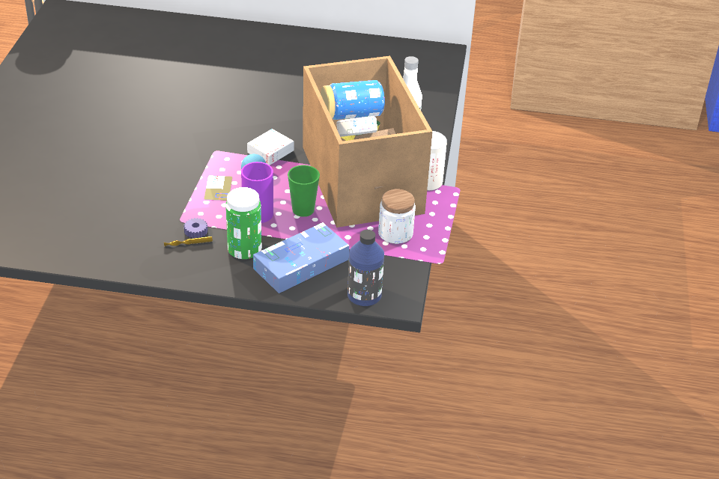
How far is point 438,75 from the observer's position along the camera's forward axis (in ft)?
10.22

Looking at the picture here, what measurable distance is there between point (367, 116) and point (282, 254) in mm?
408

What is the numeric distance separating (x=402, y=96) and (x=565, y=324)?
96.0 cm

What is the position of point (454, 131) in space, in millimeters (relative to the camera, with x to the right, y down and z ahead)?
(265, -300, 3412)

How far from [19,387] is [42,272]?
68.9cm

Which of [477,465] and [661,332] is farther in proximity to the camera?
[661,332]

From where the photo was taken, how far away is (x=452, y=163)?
348.3 centimetres

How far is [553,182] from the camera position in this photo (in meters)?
3.81

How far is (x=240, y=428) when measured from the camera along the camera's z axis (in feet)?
9.86

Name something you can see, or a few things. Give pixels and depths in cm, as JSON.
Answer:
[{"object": "box", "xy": [271, 146], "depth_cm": 280.7}, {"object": "gear", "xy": [195, 227], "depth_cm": 259.5}]

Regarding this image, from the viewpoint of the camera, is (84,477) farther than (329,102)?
Yes

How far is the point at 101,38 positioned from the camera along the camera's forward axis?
3.19m

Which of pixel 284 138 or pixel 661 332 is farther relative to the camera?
pixel 661 332

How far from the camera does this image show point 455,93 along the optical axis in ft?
10.02

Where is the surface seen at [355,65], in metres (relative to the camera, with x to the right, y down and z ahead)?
(-0.009, -0.388, 2.741)

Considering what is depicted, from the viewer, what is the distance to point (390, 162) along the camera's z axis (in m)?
2.56

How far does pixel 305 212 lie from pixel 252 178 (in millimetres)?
135

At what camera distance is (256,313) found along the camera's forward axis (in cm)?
331.5
